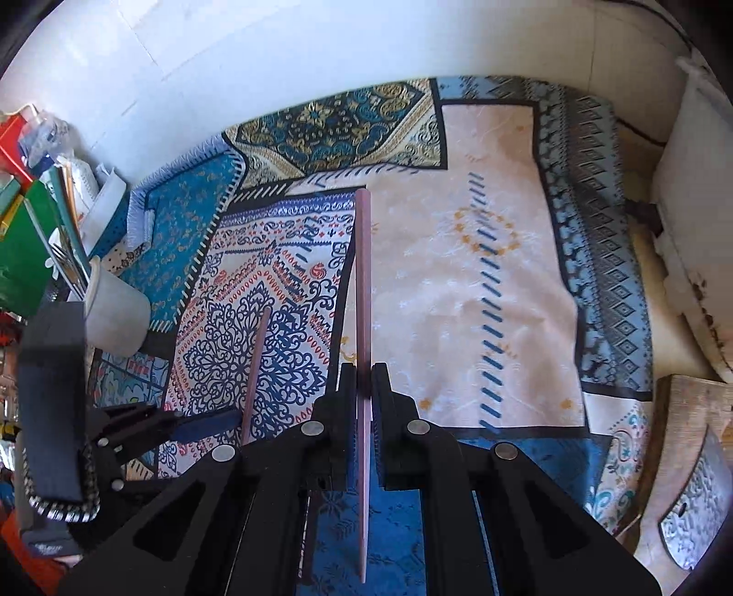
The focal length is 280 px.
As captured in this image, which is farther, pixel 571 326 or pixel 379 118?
pixel 379 118

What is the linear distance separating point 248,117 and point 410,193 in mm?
216

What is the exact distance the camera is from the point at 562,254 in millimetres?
172

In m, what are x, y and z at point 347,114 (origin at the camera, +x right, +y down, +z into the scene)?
(-0.011, -0.186, 0.234)

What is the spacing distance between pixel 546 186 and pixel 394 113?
15.7 centimetres

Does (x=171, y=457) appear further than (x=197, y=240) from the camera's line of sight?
No

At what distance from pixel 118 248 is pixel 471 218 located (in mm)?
516

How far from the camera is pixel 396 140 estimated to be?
252mm

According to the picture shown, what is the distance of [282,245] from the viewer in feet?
0.782

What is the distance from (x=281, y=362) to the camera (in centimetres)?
19.8

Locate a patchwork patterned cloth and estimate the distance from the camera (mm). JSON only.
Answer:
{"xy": [481, 275], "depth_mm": 181}

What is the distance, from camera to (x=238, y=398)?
195mm

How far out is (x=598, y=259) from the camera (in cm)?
16.0

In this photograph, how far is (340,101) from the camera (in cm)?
22.1

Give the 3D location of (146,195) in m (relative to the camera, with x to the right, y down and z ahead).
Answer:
(-0.363, -0.183, 0.357)

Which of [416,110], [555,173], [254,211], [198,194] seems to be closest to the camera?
[555,173]

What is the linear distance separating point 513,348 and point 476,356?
2.5 centimetres

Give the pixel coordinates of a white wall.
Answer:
[275,55]

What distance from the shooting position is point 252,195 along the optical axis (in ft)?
0.944
